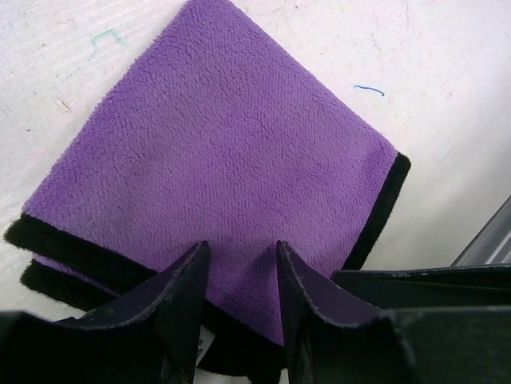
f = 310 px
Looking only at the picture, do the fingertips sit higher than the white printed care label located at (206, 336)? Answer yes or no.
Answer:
Yes.
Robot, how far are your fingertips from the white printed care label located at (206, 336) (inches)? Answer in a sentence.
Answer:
Measured from the fingertips, the white printed care label located at (206, 336) is 1.9 in away.
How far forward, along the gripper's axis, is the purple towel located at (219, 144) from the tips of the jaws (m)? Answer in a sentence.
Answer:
Measured along the approach axis, the fingertips are short of the purple towel located at (219, 144) by 0.040 m.
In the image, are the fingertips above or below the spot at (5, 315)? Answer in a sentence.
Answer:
The fingertips appear above the spot at (5, 315) in the image.
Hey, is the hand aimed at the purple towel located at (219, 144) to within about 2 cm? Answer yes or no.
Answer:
no
